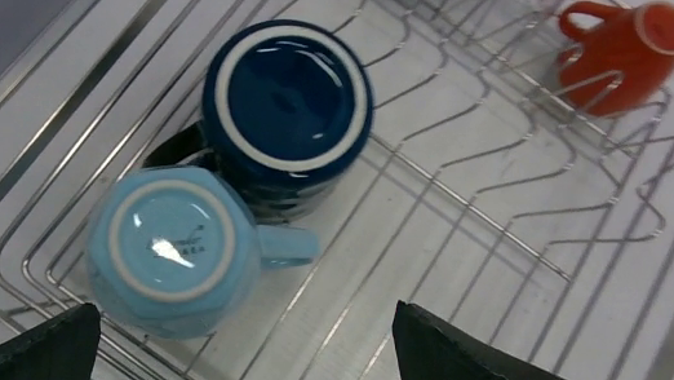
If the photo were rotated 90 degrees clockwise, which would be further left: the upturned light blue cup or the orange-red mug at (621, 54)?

the upturned light blue cup

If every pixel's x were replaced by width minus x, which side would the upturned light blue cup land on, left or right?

right

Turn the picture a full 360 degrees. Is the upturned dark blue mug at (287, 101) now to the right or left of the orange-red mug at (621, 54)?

left

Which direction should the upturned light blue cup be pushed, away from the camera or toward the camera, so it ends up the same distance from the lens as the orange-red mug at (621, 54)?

away from the camera

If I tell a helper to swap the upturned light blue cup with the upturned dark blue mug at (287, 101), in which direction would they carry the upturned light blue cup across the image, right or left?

right

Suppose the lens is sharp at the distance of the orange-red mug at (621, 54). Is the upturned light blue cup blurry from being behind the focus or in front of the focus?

in front of the focus

